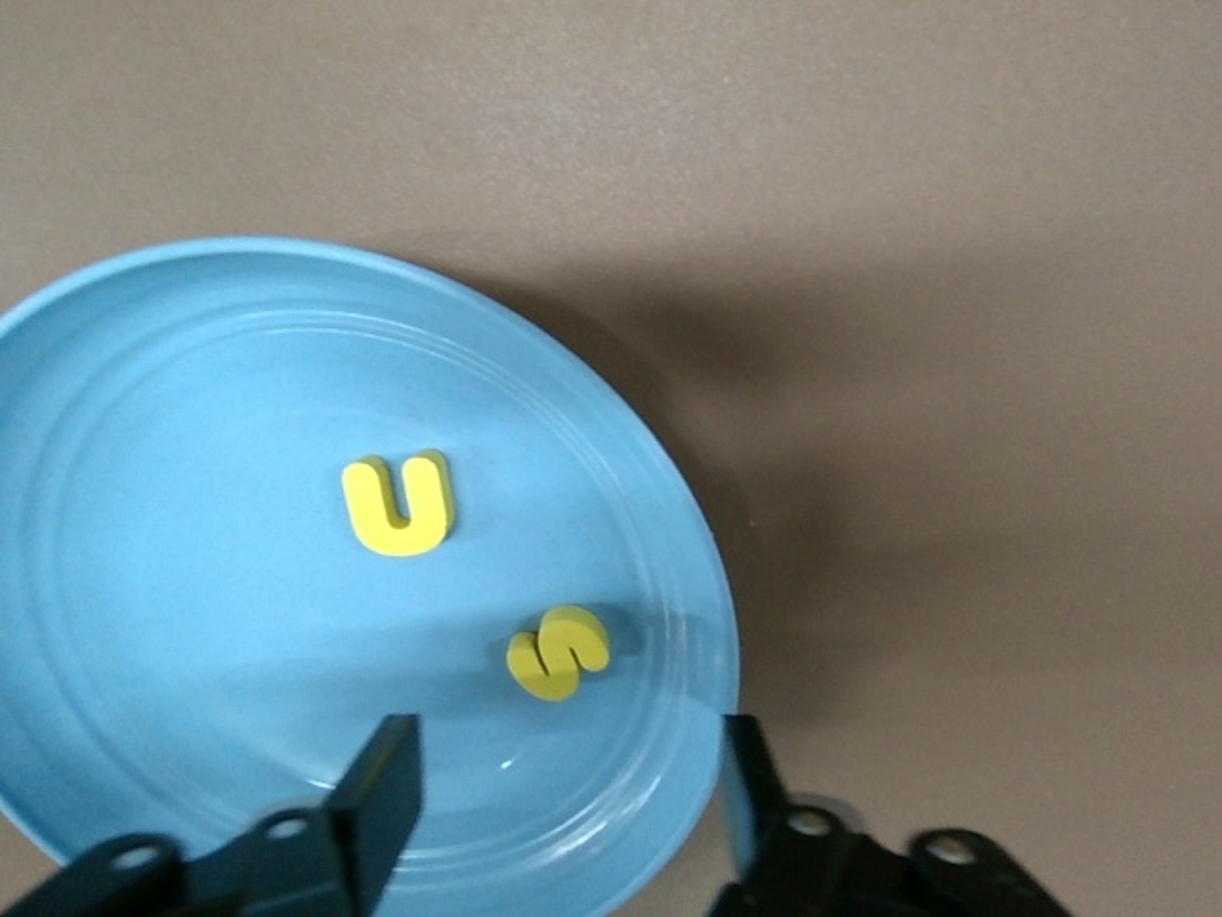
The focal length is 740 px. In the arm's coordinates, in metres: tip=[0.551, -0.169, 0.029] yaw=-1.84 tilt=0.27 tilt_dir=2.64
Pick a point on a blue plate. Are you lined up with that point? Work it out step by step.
Blue plate: pixel (210, 644)
Spot straight below the gripper: (581, 681)
Gap right in the image ≈ -0.097 m
Gap up in the image ≈ 0.007 m
Image right, in the arm's axes = (cos(yaw), sin(yaw)) = (cos(-1.84), sin(-1.84)) = (-0.266, -0.964)
Image up, in the arm's axes = (-sin(yaw), cos(yaw)) = (0.964, -0.266)
Move = gap right · image right + gap up · image up = -0.097 · (-0.266, -0.964) + 0.007 · (0.964, -0.266) = (0.033, 0.092) m
Goal = tip + move = (0.551, -0.169) + (0.033, 0.092) = (0.584, -0.077) m
Distance to move = √(0.033² + 0.092²) = 0.098 m
Lined up (within 0.02 m)? 0.098 ≥ 0.02, so no
